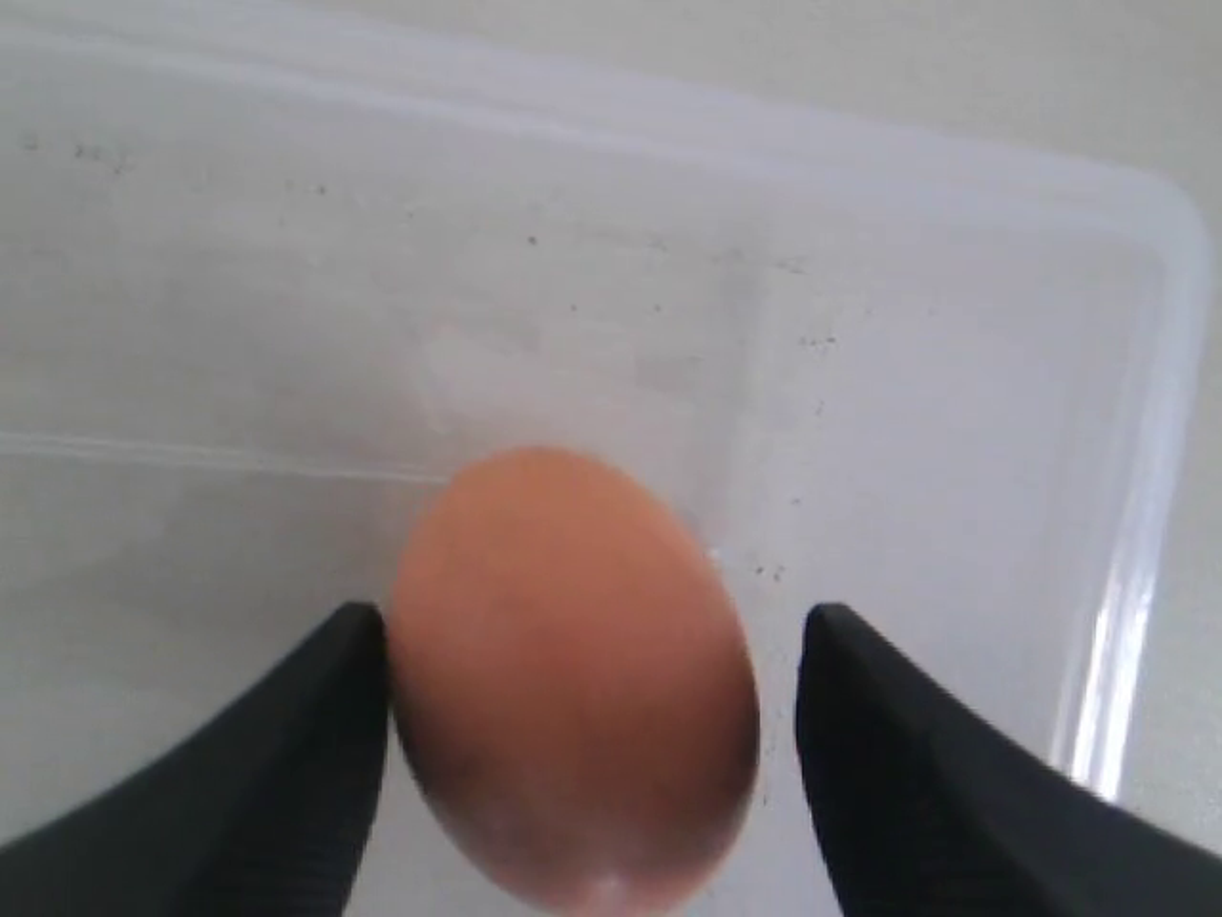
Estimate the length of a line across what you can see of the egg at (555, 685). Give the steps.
Real size: about 4.0 cm
Endpoints: (394, 703), (751, 664)
Size in pixels = sqrt((751 - 394)^2 + (703 - 664)^2) = 359 px
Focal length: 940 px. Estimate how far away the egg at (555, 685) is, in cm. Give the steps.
Distance = focal length * real size / size in pixels = 940 * 4.0 / 359 = 10.5 cm
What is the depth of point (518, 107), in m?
0.133
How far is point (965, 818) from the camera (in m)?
0.075
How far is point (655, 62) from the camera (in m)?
0.137
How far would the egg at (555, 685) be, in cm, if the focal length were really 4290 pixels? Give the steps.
Distance = focal length * real size / size in pixels = 4290 * 4.0 / 359 = 47.8 cm
